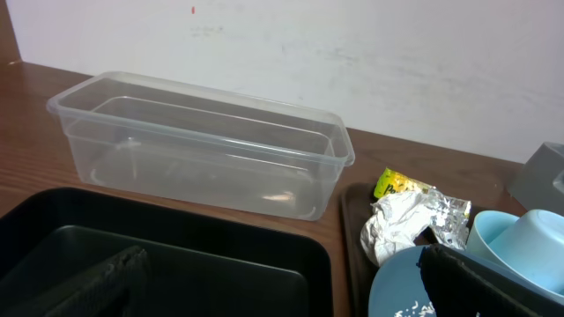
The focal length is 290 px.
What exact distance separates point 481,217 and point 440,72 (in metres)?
0.327

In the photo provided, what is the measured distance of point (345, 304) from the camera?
0.267 metres

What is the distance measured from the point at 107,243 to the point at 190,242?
0.256 feet

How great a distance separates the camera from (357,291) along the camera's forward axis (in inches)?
10.86

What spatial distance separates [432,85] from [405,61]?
0.078m

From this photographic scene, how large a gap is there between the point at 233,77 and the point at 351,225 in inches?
14.85

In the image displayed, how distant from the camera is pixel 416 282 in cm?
26.6

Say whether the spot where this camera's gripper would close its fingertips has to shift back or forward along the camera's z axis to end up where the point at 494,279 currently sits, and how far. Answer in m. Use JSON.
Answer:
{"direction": "back", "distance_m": 0.027}

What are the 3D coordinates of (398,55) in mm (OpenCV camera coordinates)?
(217, -196, 540)

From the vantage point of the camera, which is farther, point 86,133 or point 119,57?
point 119,57

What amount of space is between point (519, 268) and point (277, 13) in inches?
19.82

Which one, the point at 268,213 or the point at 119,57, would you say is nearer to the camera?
the point at 268,213

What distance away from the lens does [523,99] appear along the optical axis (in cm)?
57.5

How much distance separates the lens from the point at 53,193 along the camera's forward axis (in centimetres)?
25.9

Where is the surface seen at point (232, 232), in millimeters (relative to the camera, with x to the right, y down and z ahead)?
(-50, 70, 274)

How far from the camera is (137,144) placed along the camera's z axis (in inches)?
11.62

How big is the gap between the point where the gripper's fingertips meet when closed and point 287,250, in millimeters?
190

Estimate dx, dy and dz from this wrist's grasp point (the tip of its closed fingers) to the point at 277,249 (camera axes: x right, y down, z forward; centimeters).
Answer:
(-0.6, 5.4, 18.2)

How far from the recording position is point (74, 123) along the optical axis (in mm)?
283

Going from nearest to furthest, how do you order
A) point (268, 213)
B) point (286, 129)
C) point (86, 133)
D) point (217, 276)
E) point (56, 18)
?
1. point (217, 276)
2. point (86, 133)
3. point (268, 213)
4. point (286, 129)
5. point (56, 18)

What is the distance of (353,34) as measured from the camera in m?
0.524

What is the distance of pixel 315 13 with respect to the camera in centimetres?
50.8

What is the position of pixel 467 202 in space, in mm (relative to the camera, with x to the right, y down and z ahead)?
(246, 59, 382)

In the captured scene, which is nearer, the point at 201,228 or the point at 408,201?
the point at 201,228

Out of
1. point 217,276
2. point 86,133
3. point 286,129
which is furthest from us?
point 286,129

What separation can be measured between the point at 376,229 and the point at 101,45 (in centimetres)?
59.9

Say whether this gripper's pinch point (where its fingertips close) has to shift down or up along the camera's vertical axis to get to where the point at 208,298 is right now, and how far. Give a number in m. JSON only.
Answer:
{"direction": "down", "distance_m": 0.087}
